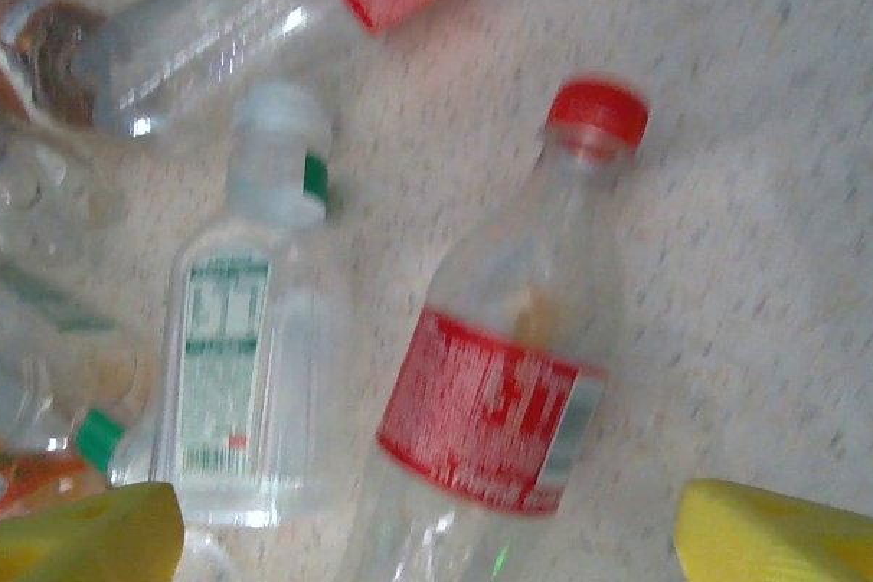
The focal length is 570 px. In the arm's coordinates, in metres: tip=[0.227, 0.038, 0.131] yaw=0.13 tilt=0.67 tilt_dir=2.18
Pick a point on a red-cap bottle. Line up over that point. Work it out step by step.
Red-cap bottle: at (496, 408)
Going straight down, the gripper lands at: (505, 454)
Offset right in the image: about -0.001 m
Offset up in the image: about 0.012 m
Image right, in the arm's axes = (cos(yaw), sin(yaw)) = (cos(0.13), sin(0.13)) = (0.992, 0.130)
Image up, in the arm's axes = (-sin(yaw), cos(yaw)) = (-0.130, 0.992)
Move = offset right * image right + offset up * image up = -0.001 * (0.992, 0.130) + 0.012 * (-0.130, 0.992) = (-0.003, 0.012) m
Goal = tip + move = (0.227, 0.038) + (-0.003, 0.012) = (0.224, 0.050) m
Length of the move = sqrt((-0.003)^2 + 0.012^2) = 0.012 m
Lined up already (within 0.02 m)? 0.012 < 0.02, so yes
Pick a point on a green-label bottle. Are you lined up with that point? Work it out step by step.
Green-label bottle: at (236, 382)
Going straight down, the gripper lands at: (505, 454)
Offset right in the image: about -0.085 m
Offset up in the image: about 0.020 m
Image right, in the arm's axes = (cos(yaw), sin(yaw)) = (cos(0.13), sin(0.13)) = (0.992, 0.130)
Image up, in the arm's axes = (-sin(yaw), cos(yaw)) = (-0.130, 0.992)
Move = offset right * image right + offset up * image up = -0.085 * (0.992, 0.130) + 0.020 * (-0.130, 0.992) = (-0.087, 0.009) m
Goal = tip + move = (0.227, 0.038) + (-0.087, 0.009) = (0.140, 0.047) m
Length of the move = sqrt((-0.087)^2 + 0.009^2) = 0.087 m
Lined up (within 0.02 m)? 0.087 >= 0.02, so no
